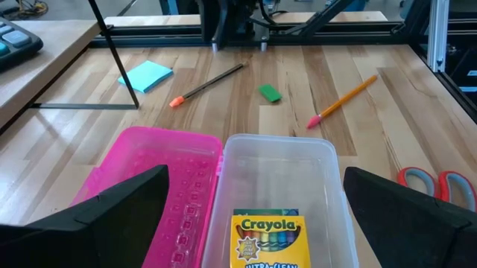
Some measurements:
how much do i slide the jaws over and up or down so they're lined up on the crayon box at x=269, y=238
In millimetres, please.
Right by 16 mm; down by 105 mm
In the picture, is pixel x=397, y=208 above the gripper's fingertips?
No
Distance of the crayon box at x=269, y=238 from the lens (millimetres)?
216 mm
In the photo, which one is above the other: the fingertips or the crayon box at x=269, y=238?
The fingertips
